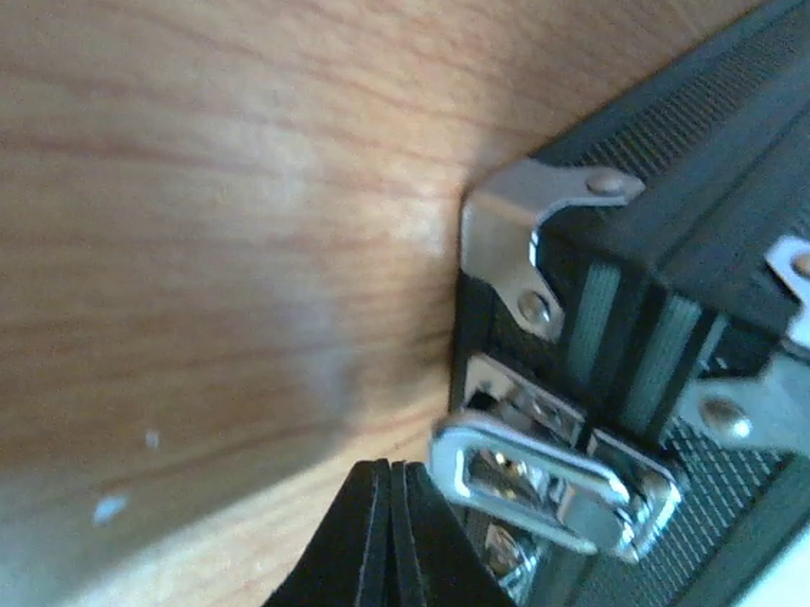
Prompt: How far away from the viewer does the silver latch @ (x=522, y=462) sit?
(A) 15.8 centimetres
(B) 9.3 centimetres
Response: B

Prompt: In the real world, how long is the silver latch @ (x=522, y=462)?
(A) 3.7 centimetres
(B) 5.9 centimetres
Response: A

